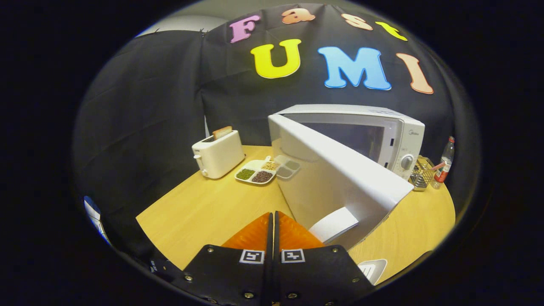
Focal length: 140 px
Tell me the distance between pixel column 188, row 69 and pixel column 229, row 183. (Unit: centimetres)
Roughly 92.0 cm.
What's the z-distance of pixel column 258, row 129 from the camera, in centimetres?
Roughly 82.7 cm.
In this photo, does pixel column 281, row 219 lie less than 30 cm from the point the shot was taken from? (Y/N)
Y.
